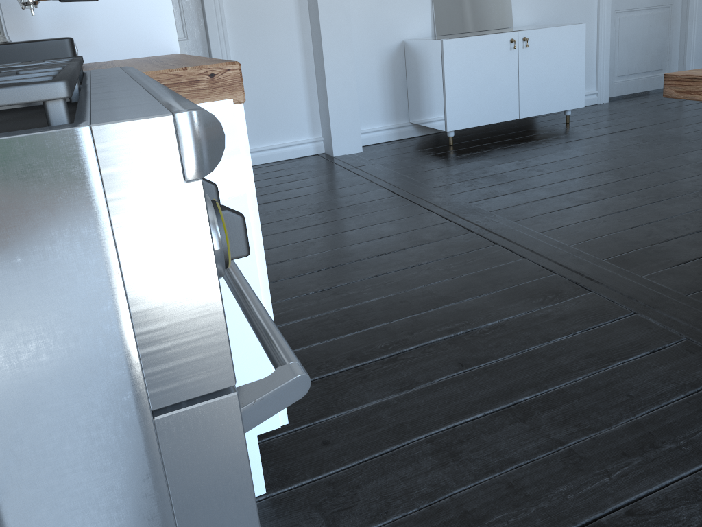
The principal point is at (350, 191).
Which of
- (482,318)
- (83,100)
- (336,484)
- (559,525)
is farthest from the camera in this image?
(482,318)

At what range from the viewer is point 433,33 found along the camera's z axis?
4.55m

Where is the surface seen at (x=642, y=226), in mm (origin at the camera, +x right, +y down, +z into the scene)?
(1196, 145, 2481)

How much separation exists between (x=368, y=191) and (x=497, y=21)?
7.03ft

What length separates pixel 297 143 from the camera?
430 centimetres

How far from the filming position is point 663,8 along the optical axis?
17.9 ft

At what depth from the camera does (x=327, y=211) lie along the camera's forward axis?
3062 millimetres

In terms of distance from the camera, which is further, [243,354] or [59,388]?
[243,354]

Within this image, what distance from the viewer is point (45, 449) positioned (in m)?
0.35

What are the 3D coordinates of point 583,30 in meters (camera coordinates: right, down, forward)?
(1.69, -1.17, 4.39)

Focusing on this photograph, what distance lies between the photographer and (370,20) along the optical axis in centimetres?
433

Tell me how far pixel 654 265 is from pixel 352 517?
57.9 inches

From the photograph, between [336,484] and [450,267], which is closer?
[336,484]

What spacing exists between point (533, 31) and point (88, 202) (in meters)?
4.29

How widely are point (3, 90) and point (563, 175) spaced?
3262 mm

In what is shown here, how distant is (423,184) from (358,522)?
234cm

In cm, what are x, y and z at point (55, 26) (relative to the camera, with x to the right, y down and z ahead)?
(-79, -44, 161)

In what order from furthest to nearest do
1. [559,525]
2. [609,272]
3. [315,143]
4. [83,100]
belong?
[315,143], [609,272], [559,525], [83,100]

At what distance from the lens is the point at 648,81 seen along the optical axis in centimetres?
557

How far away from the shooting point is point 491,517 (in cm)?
115

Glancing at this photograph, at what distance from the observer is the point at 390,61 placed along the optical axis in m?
4.46

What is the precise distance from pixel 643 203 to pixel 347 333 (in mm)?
1652

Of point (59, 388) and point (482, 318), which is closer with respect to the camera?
point (59, 388)
